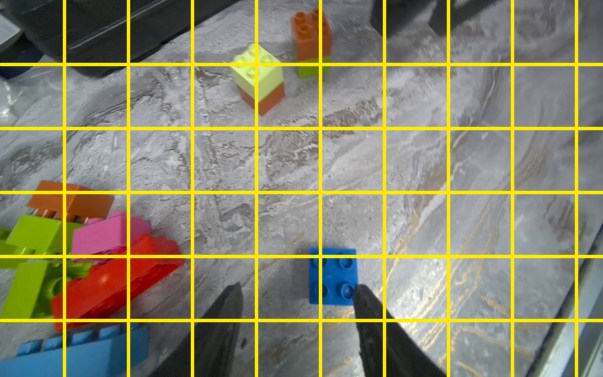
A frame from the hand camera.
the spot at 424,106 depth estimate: 19.5 cm.
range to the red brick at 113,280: 12.9 cm.
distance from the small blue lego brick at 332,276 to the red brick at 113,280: 13.5 cm.
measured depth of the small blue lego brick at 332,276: 13.3 cm.
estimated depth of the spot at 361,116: 19.6 cm.
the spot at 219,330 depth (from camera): 7.1 cm.
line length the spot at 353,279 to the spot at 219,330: 8.8 cm.
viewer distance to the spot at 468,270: 14.9 cm.
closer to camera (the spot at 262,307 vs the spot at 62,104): The spot at 262,307.
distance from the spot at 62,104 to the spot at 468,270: 39.8 cm.
